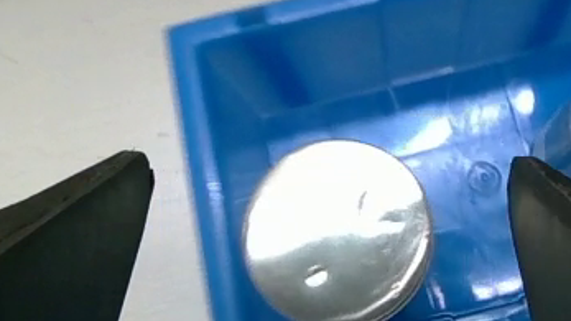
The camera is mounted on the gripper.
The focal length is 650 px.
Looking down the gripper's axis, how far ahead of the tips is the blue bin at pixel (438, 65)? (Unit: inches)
Roughly 5.9 in.
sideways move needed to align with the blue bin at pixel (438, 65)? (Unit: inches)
2.1 in right.
